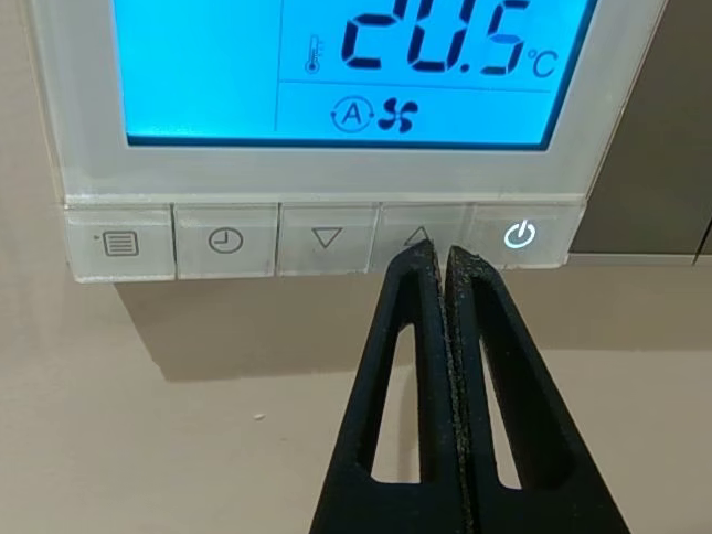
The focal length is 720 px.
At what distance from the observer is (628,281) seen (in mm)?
163

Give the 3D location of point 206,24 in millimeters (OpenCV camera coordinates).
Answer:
(-19, -31, 94)

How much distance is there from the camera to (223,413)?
6.57 inches

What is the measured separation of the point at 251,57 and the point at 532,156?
47 millimetres

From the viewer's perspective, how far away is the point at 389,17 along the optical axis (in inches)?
3.83

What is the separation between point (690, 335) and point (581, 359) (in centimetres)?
3.0

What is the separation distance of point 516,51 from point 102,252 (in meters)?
0.07

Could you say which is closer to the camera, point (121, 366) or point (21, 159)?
point (21, 159)

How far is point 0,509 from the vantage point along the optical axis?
174 mm

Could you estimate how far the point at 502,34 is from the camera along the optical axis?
102 millimetres

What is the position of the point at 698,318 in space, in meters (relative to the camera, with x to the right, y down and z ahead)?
(0.086, 0.013, 0.176)

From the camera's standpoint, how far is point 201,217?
111mm

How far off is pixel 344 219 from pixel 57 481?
107 millimetres

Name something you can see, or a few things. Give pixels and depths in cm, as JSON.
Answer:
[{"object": "power key", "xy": [520, 236], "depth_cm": 12.5}, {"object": "up-arrow button", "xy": [404, 226], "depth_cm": 11.9}]

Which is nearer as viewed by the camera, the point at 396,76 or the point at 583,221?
the point at 396,76

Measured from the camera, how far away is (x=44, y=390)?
0.15m

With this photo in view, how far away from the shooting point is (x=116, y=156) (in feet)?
0.34

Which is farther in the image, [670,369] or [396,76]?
[670,369]
